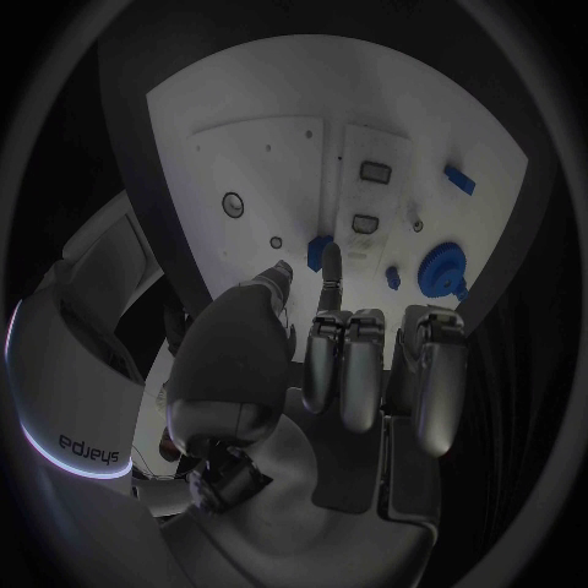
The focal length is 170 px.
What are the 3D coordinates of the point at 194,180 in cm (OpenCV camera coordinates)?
(-9.5, -8.6, 12.6)

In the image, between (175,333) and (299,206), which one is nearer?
(299,206)

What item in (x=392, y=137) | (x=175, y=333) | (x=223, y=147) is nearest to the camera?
(x=392, y=137)

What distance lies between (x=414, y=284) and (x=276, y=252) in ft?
0.541

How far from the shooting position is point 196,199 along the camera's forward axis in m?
0.140

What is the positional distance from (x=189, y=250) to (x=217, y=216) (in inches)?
3.06

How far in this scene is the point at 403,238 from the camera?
0.139 meters

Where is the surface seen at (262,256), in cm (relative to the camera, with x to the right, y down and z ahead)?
(-3.5, -3.2, 17.1)

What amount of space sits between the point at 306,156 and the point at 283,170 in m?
0.020

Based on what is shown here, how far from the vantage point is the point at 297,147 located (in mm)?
102

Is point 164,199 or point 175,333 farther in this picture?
point 175,333

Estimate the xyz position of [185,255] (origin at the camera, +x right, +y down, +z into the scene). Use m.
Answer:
(-0.151, -0.043, 0.196)

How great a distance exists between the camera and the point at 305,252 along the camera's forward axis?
160mm

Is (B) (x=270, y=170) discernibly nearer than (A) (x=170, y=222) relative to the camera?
Yes

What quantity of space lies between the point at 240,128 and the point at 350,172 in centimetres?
8.7

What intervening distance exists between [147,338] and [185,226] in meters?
1.108

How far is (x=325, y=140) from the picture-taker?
10.3cm

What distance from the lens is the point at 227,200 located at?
13.5 cm

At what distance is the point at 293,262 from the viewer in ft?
0.561

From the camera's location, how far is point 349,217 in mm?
130

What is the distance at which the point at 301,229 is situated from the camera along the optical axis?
145 mm

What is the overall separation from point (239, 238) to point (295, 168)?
80 millimetres

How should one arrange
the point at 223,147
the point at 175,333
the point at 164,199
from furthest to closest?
1. the point at 175,333
2. the point at 164,199
3. the point at 223,147
